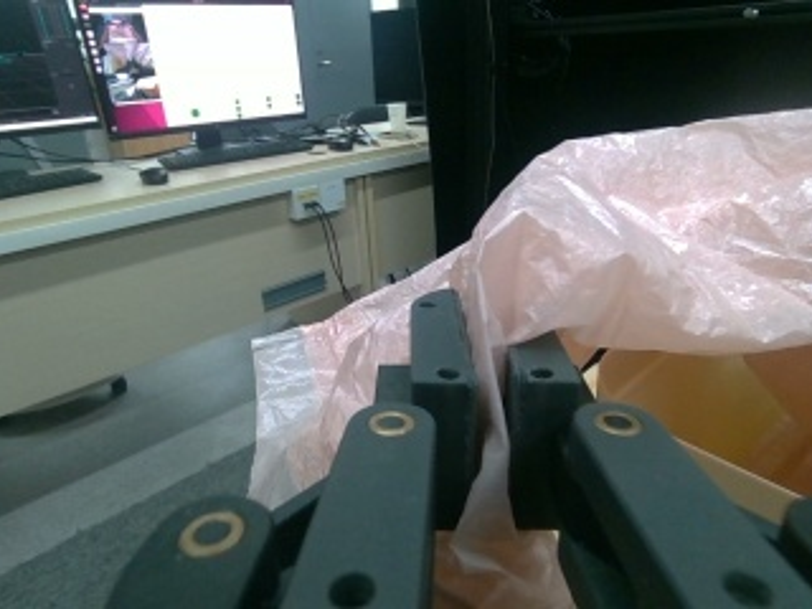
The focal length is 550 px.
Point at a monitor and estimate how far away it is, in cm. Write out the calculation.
Location: (194, 59)
Opposite edges: (95, 73), (300, 73)
Size in the image = 300 - 95 = 205 px
Actual size ≈ 59.5 cm
Distance = focal length · actual size / size in the image = 550 · 59.5 / 205 = 159.6 cm
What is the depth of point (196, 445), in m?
1.575
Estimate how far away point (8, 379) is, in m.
1.195
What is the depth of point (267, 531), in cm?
5.5
